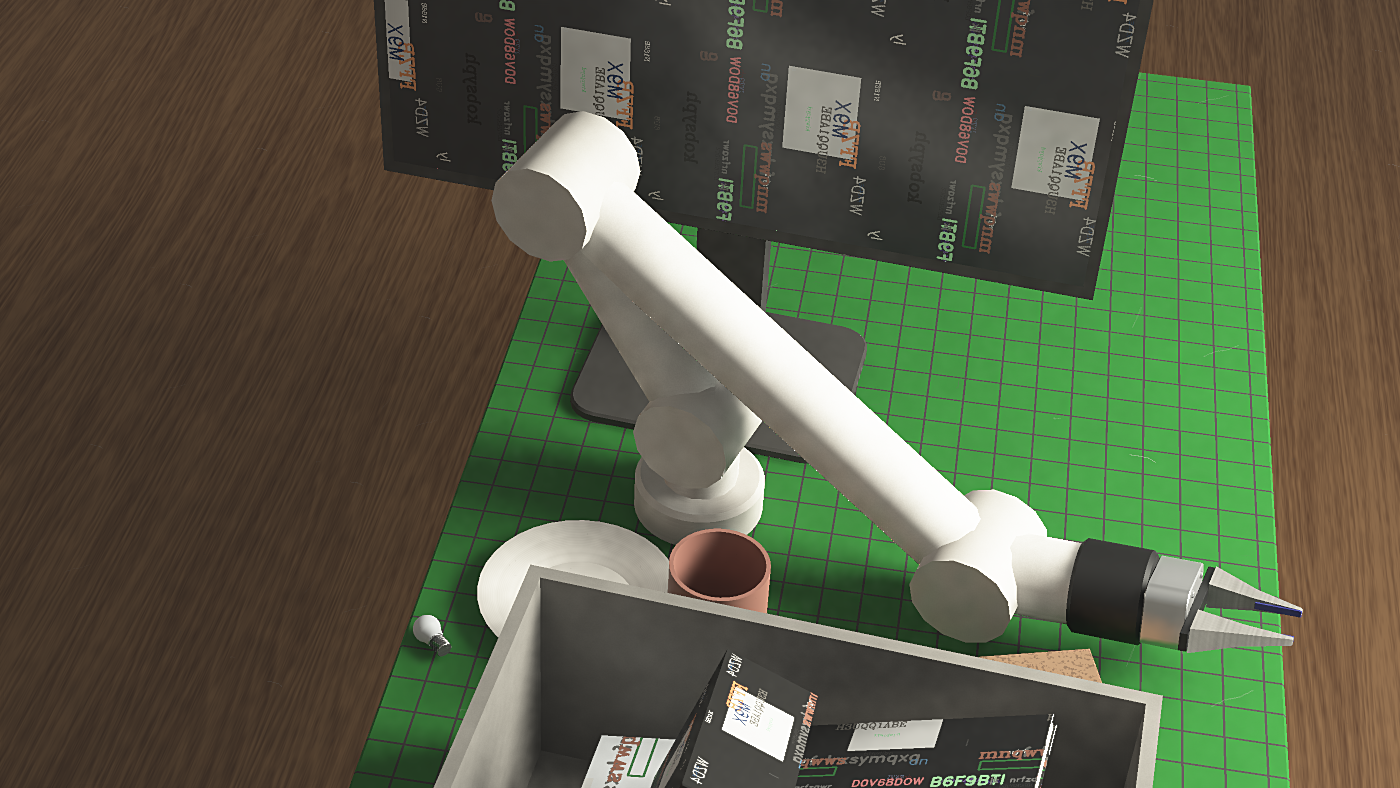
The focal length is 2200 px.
Which is the far one, point (650, 576) or point (139, 189)?
Looks like point (139, 189).
How far would I have to move to get from point (706, 129) to the bulb seen at (431, 634) in a straight line? Measure in cm.
About 43 cm, straight-line.
What's the depth of the monitor seen at (793, 132) in this frame? Measure in cm.
Its depth is about 163 cm.
